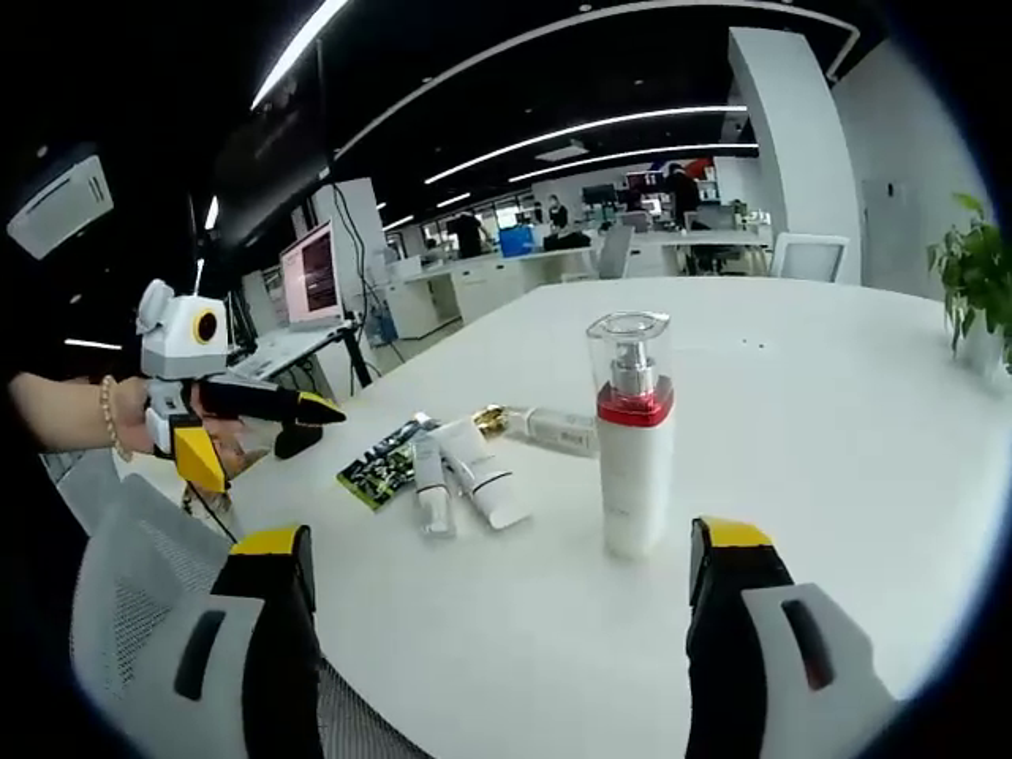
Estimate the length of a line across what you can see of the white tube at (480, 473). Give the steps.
Physical span ≈ 3.8 cm
Opposite edges: (463, 485), (497, 463)
Span in pixels = √((497 − 463)² + (485 − 463)²) = 40 px
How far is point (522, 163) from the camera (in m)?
5.11
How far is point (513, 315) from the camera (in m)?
0.92
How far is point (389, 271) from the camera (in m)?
3.74
